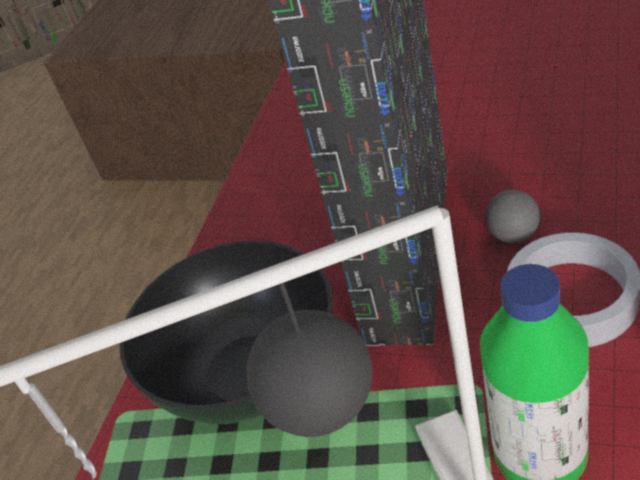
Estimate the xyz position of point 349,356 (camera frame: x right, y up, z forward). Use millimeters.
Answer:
(13, -50, 355)

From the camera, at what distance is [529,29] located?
91.2cm

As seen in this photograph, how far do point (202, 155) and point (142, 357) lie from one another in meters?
1.37

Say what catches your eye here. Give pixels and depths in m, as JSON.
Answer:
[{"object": "bowl", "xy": [215, 335], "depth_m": 0.666}]

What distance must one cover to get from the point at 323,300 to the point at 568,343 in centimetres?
21.8

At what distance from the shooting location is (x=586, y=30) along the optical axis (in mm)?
886

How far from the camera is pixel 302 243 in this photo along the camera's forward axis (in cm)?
73.5

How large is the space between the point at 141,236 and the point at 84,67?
39.9 cm

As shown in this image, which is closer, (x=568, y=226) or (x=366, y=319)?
(x=366, y=319)

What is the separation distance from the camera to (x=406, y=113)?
0.54 metres

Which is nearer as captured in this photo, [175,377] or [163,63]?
[175,377]

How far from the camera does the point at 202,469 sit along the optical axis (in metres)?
0.58

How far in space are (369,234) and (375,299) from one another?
0.27 metres

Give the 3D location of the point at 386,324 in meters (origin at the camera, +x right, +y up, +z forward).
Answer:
(0.049, -0.063, 0.613)

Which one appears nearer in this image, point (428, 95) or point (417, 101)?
point (417, 101)

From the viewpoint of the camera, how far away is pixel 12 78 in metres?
2.63

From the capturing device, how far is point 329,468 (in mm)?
563

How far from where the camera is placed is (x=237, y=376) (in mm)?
634
